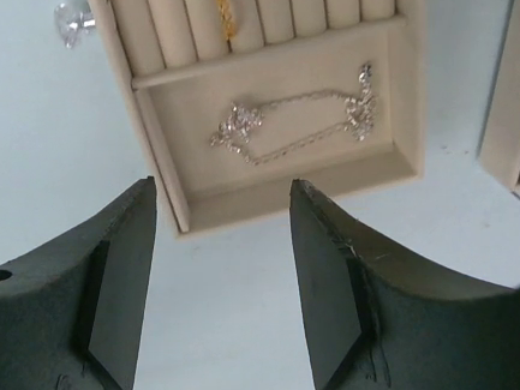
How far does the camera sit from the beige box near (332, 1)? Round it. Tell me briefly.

It's roughly 8 inches from the lens.

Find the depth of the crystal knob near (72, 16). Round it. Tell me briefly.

Approximately 8 inches.

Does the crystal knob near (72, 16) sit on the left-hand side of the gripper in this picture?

yes

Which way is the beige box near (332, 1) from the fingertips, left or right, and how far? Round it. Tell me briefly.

2 inches to the right, roughly.

